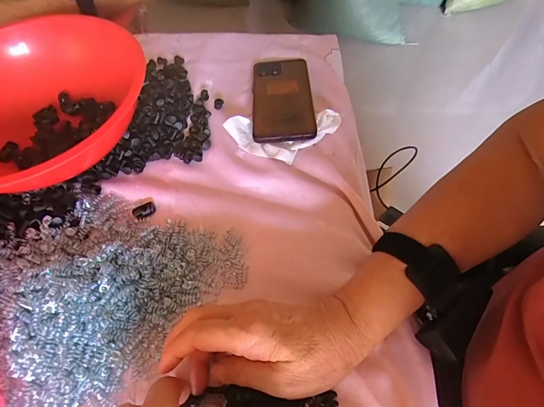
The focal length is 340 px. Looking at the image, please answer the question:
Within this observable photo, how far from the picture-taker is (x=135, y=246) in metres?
0.332

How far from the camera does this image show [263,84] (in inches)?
18.01

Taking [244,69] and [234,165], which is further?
[244,69]

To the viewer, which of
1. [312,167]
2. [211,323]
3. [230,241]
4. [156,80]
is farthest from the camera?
[156,80]

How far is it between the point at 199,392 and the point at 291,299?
0.345ft

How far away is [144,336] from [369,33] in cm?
137.7

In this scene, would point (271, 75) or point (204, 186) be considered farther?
point (271, 75)

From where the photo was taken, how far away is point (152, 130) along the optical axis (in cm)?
41.4

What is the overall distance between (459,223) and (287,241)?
0.149m

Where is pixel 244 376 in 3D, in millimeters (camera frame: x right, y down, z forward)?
(-20, 123, 244)

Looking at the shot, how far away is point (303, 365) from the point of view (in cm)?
23.0

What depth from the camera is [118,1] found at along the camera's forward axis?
607 mm

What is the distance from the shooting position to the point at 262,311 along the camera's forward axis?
0.816 feet

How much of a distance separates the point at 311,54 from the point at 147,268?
37.3 cm

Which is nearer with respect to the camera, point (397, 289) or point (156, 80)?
point (397, 289)

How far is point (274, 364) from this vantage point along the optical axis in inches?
9.13

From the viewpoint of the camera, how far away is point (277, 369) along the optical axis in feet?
0.754

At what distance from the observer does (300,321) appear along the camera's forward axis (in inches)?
9.75

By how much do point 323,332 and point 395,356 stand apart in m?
0.085

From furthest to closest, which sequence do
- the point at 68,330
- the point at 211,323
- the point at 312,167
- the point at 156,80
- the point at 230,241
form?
the point at 156,80, the point at 312,167, the point at 230,241, the point at 68,330, the point at 211,323

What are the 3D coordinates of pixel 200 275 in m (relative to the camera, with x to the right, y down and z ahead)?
(-0.069, 0.069, 0.329)

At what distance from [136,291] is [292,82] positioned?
317 mm

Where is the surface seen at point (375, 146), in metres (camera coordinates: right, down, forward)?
(0.503, -0.276, 1.660)
